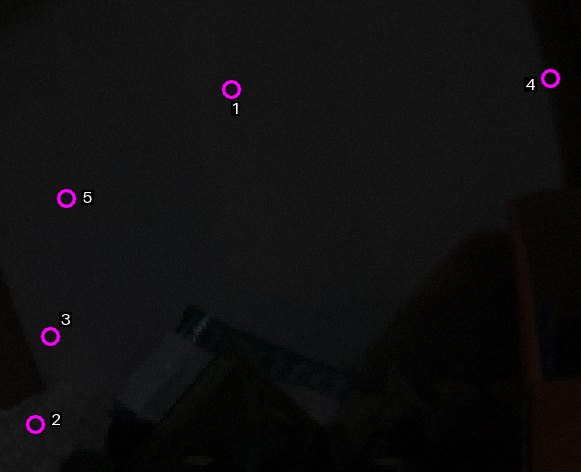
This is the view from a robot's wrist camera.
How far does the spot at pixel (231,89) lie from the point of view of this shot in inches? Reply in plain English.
The camera is 13.8 in from the spot at pixel (231,89).

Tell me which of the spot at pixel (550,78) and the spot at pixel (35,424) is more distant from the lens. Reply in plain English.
The spot at pixel (35,424), it's more distant.

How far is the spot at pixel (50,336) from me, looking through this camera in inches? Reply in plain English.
Approximately 17.6 in.

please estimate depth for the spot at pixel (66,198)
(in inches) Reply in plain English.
Its depth is about 16.1 in.

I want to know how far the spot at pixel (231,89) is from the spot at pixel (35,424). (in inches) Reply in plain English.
I get 12.7 in.

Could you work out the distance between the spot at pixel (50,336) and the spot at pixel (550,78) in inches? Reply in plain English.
roughly 17.7 in

